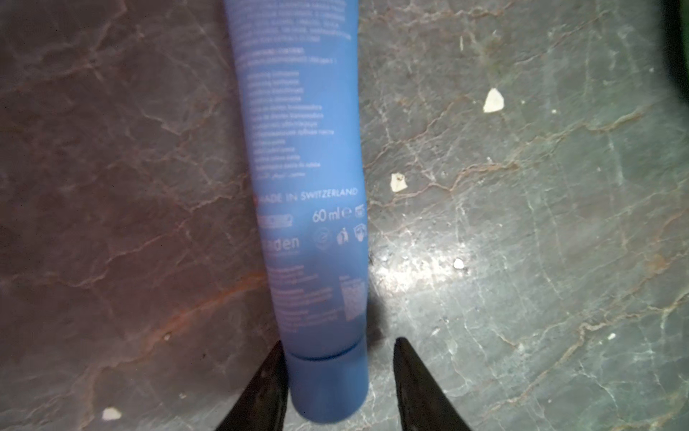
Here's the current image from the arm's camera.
What is the distance between the camera and the blue toothpaste tube at <305, 187> (centimeters)? Answer in a sentence.

Its depth is about 7.0 cm.

distance from camera to the point at <419, 342> (centimeters)? Answer in a sentence.

It's 10.9 cm away.

For this image, determine the depth of the point at <479, 51>. Answer in centimeters. Answer in a sentence.

It's about 9.2 cm away.

